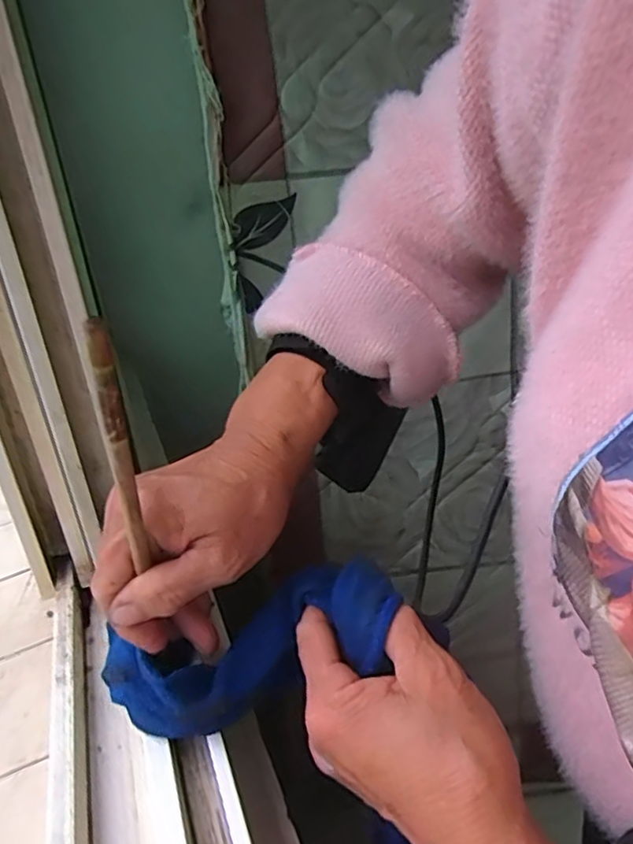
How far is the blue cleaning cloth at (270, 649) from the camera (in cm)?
28.8
